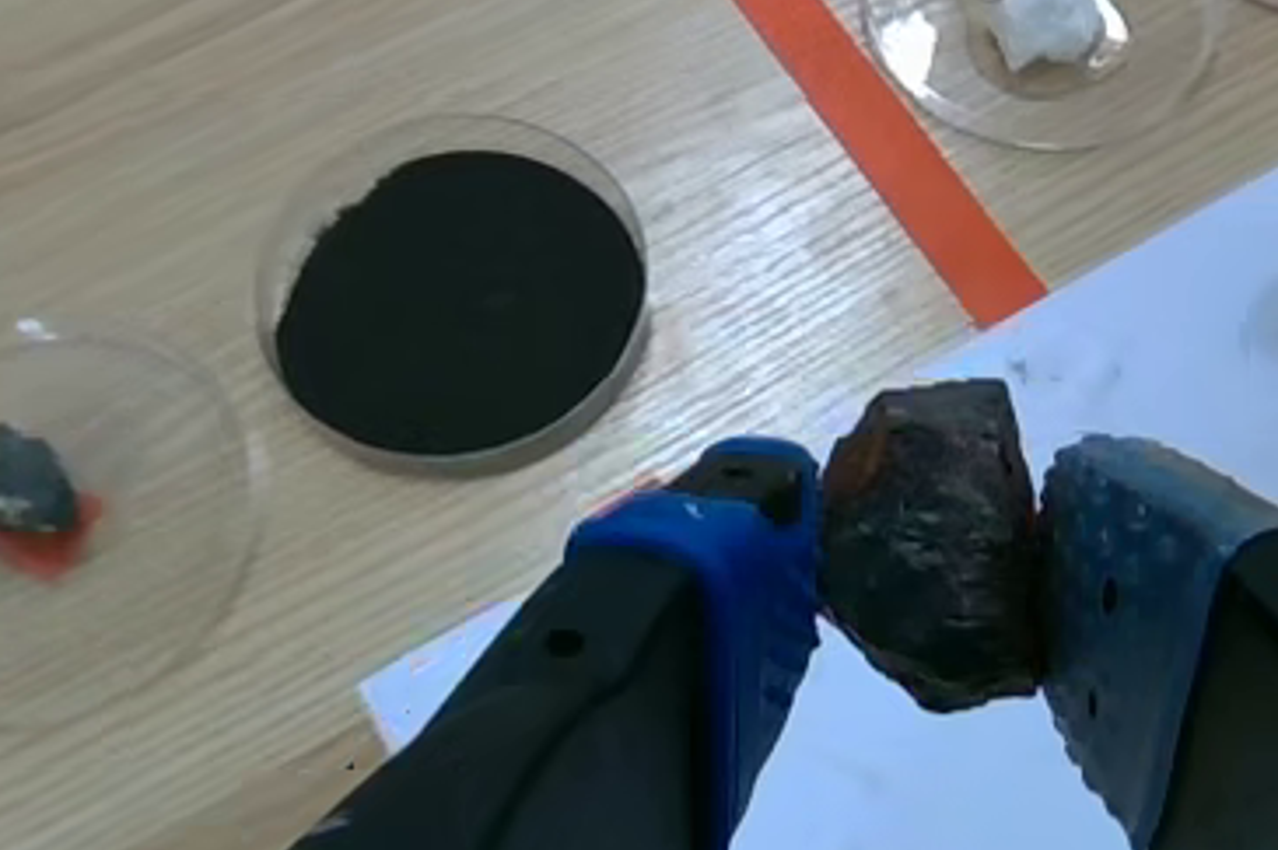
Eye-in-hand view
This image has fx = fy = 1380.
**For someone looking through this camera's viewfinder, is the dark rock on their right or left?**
Right

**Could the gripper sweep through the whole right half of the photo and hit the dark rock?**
Yes

